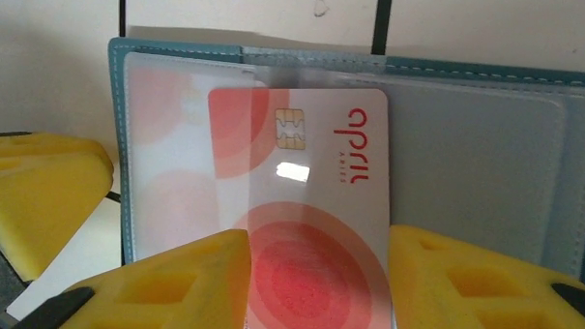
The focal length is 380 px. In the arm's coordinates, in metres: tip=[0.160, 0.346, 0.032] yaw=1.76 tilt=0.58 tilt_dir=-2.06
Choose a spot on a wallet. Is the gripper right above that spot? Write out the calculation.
Wallet: pixel (504, 153)
Going straight down, the gripper lands at: (336, 232)
Offset right in the image ≈ 0.040 m
Offset up in the image ≈ 0.024 m
Image right, in the arm's axes = (cos(yaw), sin(yaw)) = (cos(1.76), sin(1.76)) = (-0.188, 0.982)
Image up, in the arm's axes = (-sin(yaw), cos(yaw)) = (-0.982, -0.188)
Move = offset right × image right + offset up × image up = 0.040 × (-0.188, 0.982) + 0.024 × (-0.982, -0.188) = (-0.031, 0.035) m
Target = tip + move = (0.160, 0.346) + (-0.031, 0.035) = (0.129, 0.381) m
Length of the move = √((-0.031)² + 0.035²) = 0.047 m
Lined up (within 0.02 m)? 0.047 ≥ 0.02, so no
